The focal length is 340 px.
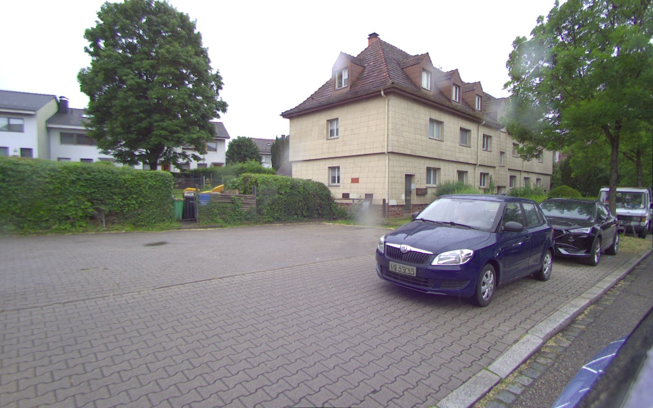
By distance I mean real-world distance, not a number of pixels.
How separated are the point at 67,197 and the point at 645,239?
67.1 feet

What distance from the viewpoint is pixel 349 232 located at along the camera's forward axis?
12.5 metres

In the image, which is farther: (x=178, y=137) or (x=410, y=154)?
(x=178, y=137)

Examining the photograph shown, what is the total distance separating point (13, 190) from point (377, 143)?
13884mm

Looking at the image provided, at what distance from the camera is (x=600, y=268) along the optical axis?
7358 mm

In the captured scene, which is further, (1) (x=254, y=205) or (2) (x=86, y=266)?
(1) (x=254, y=205)

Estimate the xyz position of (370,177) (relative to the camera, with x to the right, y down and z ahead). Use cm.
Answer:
(251, -114, 1758)

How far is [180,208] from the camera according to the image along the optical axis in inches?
520

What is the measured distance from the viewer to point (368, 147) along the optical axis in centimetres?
1740

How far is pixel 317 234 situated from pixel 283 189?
486 centimetres

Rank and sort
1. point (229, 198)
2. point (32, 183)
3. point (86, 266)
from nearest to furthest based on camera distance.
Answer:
1. point (86, 266)
2. point (32, 183)
3. point (229, 198)

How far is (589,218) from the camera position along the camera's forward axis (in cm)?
797

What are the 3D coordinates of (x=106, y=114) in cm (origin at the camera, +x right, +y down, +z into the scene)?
(-1648, -629, 2580)

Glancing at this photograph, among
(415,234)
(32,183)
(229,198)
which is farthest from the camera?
(229,198)

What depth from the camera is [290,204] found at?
51.7 feet

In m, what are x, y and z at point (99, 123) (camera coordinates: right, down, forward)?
(-17.13, -5.65, 26.03)

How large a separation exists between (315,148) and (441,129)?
295 inches

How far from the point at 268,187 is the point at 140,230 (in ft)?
18.1

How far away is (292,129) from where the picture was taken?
2214 cm

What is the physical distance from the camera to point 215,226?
12618 millimetres

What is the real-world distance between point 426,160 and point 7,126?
3771 centimetres

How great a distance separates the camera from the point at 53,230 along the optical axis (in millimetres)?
9807
